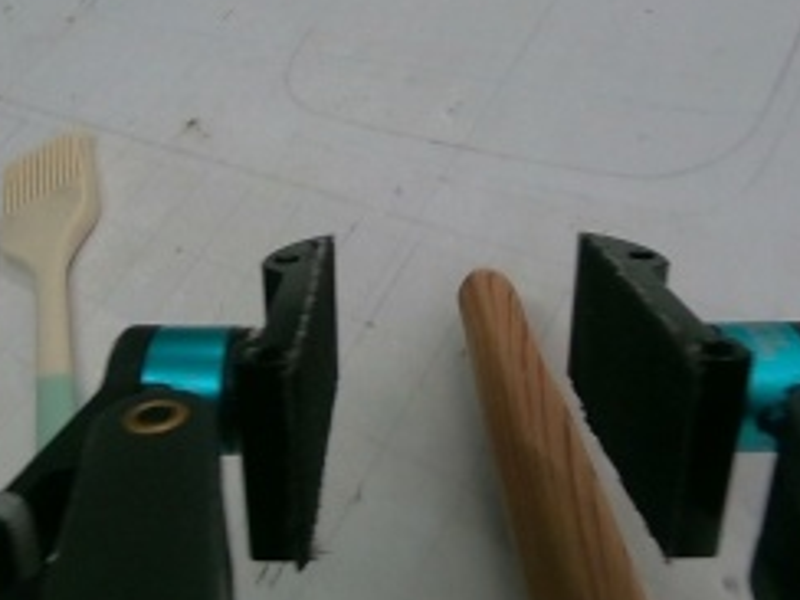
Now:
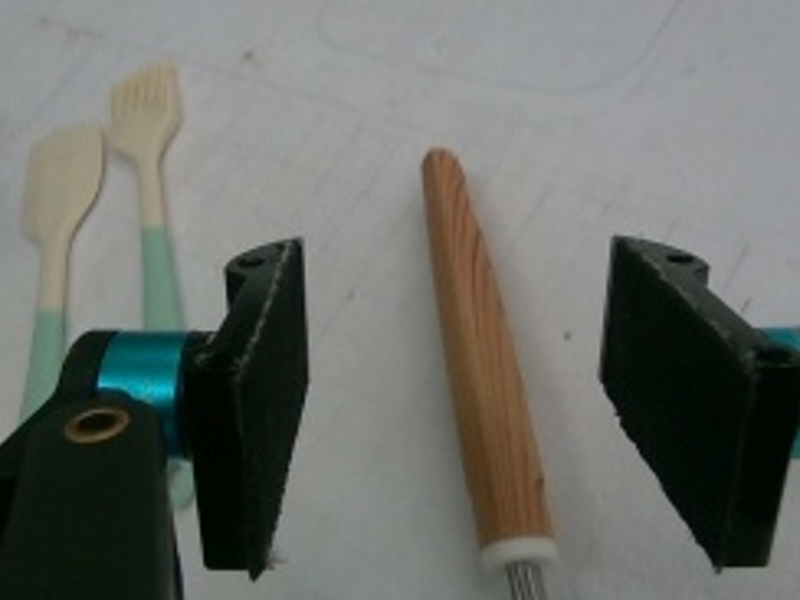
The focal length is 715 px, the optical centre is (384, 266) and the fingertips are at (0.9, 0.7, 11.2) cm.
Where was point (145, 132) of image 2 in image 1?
[49, 229]
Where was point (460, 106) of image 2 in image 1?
[497, 196]
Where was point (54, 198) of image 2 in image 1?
out of view
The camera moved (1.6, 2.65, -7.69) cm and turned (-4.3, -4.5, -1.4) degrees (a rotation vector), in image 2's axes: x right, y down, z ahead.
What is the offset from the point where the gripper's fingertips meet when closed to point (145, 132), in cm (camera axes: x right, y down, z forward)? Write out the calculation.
In image 1: (49, 229)
Lens distortion: small
With the camera's turn undone = (49, 229) rotated by (4.3, 4.5, 1.4) degrees = (115, 170)
Disparity in y = 170 - 132 = 38 px
Pixels from centre = 170 - 266 = -96 px
Depth = (focal length * move down - pixels from centre * move ahead) / disparity = (715 * 2.65 - (-96) * (-7.69)) / 38 = (1894.75 - 738.24) / 38 = 1156.51 / 38 = 30.4 cm
Right of the camera = (x - centre x) * depth / focal length = (145 - 384) * 30.4 / 715 = -10.2 cm
Down from the camera = (y - centre y) * depth / focal length = (132 - 266) * 30.4 / 715 = -5.7 cm
From the fingertips = (right, down, depth) - fingertips = (-10.2, -5.7, 30.4) - (0.9, 0.7, 11.2) = (-11.1, -6.4, 19.2) cm
Would the fingertips close on that exact spot? no
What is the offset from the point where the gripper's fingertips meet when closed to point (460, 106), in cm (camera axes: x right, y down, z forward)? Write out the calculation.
In image 1: (497, 196)
Lens distortion: small
With the camera's turn undone = (497, 196) rotated by (4.3, 4.5, 1.4) degrees = (559, 143)
Disparity in x = 559 - 460 = 99 px
Pixels from centre = 559 - 384 = 175 px
Depth = (focal length * move right - pixels from centre * move ahead) / disparity = (715 * 1.6 - 175 * (-7.69)) / 99 = (1144 - (-1345.75)) / 99 = 2489.75 / 99 = 25.1 cm
Right of the camera = (x - centre x) * depth / focal length = (460 - 384) * 25.1 / 715 = 2.7 cm
Down from the camera = (y - centre y) * depth / focal length = (106 - 266) * 25.1 / 715 = -5.6 cm
From the fingertips = (right, down, depth) - fingertips = (2.7, -5.6, 25.1) - (0.9, 0.7, 11.2) = (1.8, -6.3, 13.9) cm
Would the fingertips close on that exact spot? no
